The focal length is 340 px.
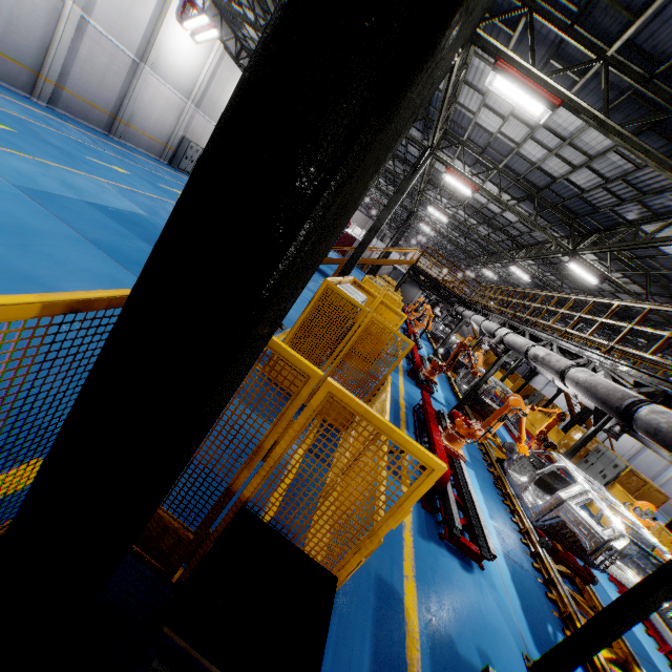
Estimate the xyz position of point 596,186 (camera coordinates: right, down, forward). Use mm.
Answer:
(8700, -4989, 11203)

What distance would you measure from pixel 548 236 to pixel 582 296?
20.9ft

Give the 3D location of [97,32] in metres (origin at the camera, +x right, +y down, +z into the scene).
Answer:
(-10.69, -13.61, 15.04)

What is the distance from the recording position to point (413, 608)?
13.3 ft

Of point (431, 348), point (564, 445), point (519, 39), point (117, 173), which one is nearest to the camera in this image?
point (519, 39)

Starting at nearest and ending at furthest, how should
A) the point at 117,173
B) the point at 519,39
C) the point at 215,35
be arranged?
1. the point at 519,39
2. the point at 117,173
3. the point at 215,35

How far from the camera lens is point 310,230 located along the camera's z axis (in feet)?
3.42

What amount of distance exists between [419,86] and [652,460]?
42177 mm

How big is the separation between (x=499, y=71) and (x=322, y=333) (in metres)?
6.80

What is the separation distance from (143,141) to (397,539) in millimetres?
24931

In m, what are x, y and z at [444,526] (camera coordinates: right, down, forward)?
(1.89, 3.31, 5.84)

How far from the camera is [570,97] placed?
7.22m

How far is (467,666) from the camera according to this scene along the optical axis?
3836 mm

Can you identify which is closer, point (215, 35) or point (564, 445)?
point (564, 445)

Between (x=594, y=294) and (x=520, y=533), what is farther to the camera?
(x=594, y=294)

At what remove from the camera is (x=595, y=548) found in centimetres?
584

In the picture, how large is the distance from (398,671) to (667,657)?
801 cm

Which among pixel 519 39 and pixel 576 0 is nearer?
pixel 576 0

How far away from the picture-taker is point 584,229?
46.5 ft

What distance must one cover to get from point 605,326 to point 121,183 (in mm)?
27094

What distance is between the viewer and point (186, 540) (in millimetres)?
2635

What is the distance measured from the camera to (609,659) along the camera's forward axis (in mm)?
5645

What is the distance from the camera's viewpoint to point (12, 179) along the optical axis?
23.3ft
